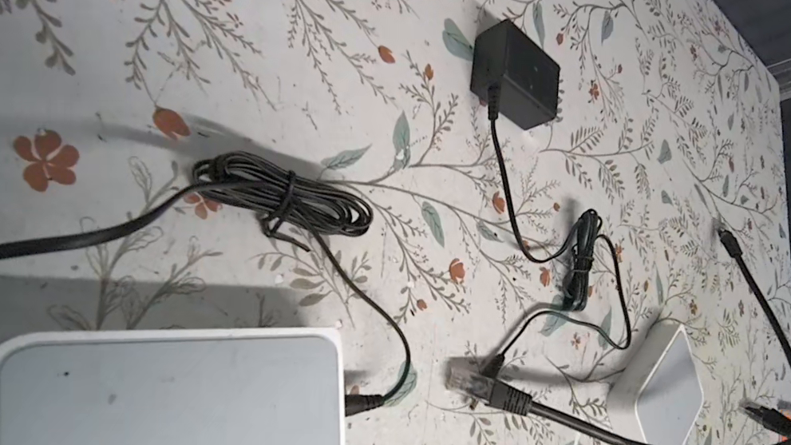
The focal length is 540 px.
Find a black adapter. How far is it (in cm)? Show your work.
Position in the image: (512, 66)
Opposite edges: (476, 42), (555, 115)
Size in the image = sqrt((555 - 476)**2 + (115 - 42)**2) = 108 px
Physical size ~ 5.9 cm
Depth = focal length * physical size / size in the image = 540 * 5.9 / 108 = 29.5 cm
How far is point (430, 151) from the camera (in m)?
0.277
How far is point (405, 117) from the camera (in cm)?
26.7
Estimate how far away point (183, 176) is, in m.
0.191
